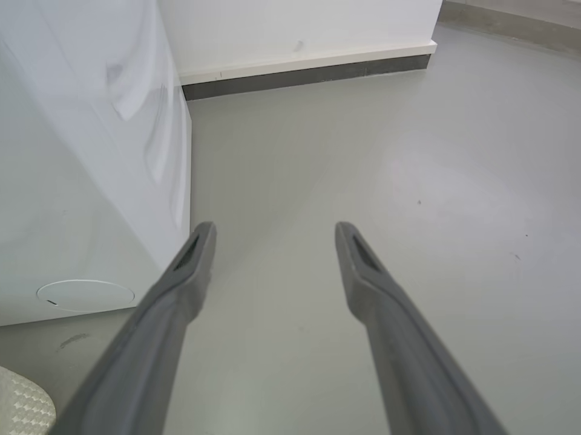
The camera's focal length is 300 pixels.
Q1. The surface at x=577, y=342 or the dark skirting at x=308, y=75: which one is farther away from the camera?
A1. The dark skirting at x=308, y=75

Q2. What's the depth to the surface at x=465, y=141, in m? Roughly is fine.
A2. 0.69 metres

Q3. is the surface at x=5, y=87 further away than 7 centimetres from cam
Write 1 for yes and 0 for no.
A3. 1

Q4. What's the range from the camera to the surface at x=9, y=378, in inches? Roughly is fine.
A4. 11 inches

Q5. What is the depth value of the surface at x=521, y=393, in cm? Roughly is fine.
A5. 39 centimetres

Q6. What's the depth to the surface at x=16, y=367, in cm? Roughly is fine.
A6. 39 centimetres

